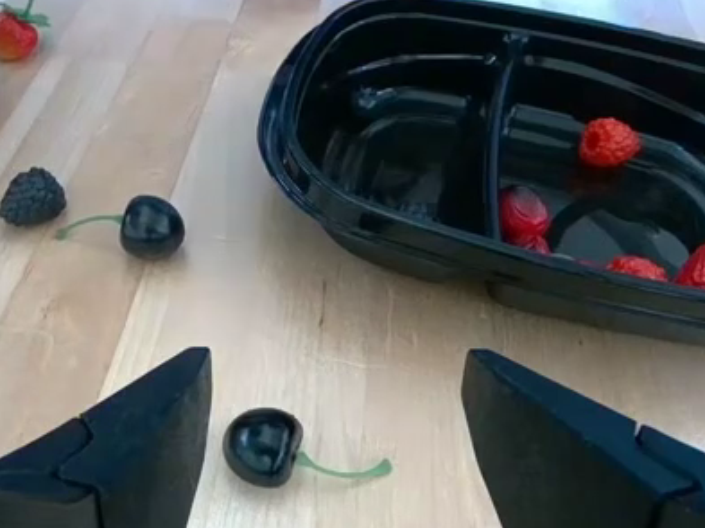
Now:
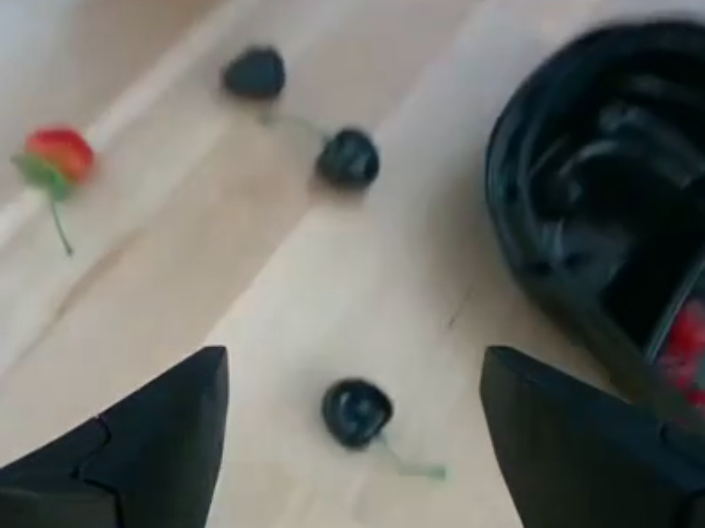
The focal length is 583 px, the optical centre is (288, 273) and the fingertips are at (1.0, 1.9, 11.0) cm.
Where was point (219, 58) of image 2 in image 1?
out of view
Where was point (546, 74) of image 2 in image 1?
[281, 77]
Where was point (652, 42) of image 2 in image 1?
[352, 22]
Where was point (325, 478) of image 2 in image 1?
out of view
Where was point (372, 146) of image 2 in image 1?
[166, 204]
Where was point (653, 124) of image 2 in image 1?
[403, 91]
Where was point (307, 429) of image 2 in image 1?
[226, 493]
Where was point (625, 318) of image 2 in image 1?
[462, 224]
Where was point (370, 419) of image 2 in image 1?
[277, 443]
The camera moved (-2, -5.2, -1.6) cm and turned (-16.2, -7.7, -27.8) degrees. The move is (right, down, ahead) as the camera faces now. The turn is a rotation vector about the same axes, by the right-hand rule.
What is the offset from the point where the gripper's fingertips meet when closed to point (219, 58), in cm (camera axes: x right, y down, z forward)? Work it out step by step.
Match in image 1: out of view, so can't triangulate
Estimated depth ≈ 25.8 cm
Right of the camera = (x − centre x) × depth ÷ focal length = (219 − 288) × 25.8 ÷ 583 = -3.1 cm
Down from the camera = (y − centre y) × depth ÷ focal length = (58 − 273) × 25.8 ÷ 583 = -9.5 cm
Offset = (right, down, depth) − fingertips = (-3.1, -9.5, 25.8) − (1.0, 1.9, 11.0) = (-4.1, -11.4, 14.8) cm
Between the fingers? no
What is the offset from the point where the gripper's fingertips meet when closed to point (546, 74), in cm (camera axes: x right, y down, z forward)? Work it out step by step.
Match in image 1: (281, 77)
Lens distortion: small
With the camera's turn undone = (281, 77) rotated by (16.2, 7.7, 27.8) degrees = (515, -87)
Shift in y = -87 − 74 = -161 px
Pixels from centre = -87 − 273 = -360 px
Depth = (focal length × move down − pixels from centre × move ahead) ÷ shift = (583 × (-5.2) − (-360) × (-1.6)) ÷ (-161) = (-3031.6 − 576) ÷ (-161) = -3607.6 ÷ (-161) = 22.4 cm
Right of the camera = (x − centre x) × depth ÷ focal length = (546 − 288) × 22.4 ÷ 583 = 9.9 cm
Down from the camera = (y − centre y) × depth ÷ focal length = (74 − 273) × 22.4 ÷ 583 = -7.6 cm
Offset = (right, down, depth) − fingertips = (9.9, -7.6, 22.4) − (1.0, 1.9, 11.0) = (8.9, -9.5, 11.4) cm
Between the fingers? no
